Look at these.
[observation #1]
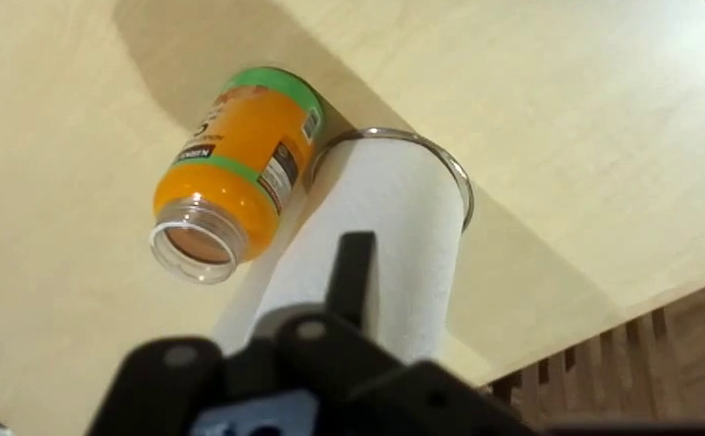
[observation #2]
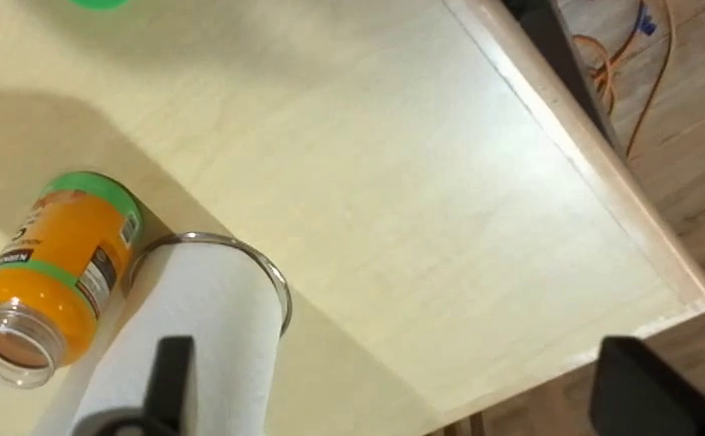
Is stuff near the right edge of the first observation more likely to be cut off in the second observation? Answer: No
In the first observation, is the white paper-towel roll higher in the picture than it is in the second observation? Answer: Yes
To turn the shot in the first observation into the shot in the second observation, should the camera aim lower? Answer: No
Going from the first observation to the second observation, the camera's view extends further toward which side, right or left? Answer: Right
